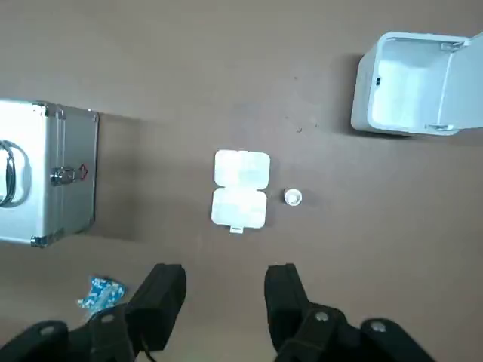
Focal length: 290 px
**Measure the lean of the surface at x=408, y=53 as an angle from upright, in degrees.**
7

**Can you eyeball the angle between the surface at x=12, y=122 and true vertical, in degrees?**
89

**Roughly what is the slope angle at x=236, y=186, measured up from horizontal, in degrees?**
3

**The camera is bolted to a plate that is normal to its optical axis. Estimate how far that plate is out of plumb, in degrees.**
81

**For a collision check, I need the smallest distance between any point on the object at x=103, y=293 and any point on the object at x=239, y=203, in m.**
0.262

